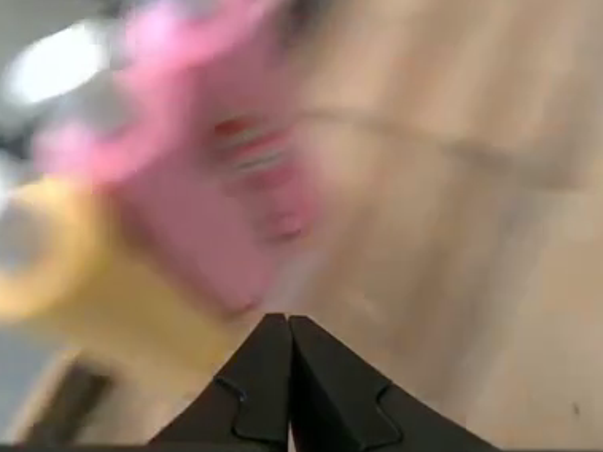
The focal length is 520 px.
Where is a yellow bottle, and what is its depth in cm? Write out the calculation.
Position in the image: (54, 279)
Endpoints: (51, 337), (100, 199)
Span in pixels = sqrt((100 - 51)^2 + (337 - 199)^2) = 146 px
Actual span: about 4.4 cm
Distance = focal length * actual span / span in pixels = 520 * 4.4 / 146 = 15.7 cm
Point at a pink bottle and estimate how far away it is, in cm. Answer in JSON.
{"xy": [118, 142], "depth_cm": 15.5}
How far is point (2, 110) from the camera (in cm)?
182.5
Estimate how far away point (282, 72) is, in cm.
19.5
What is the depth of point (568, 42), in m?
0.280
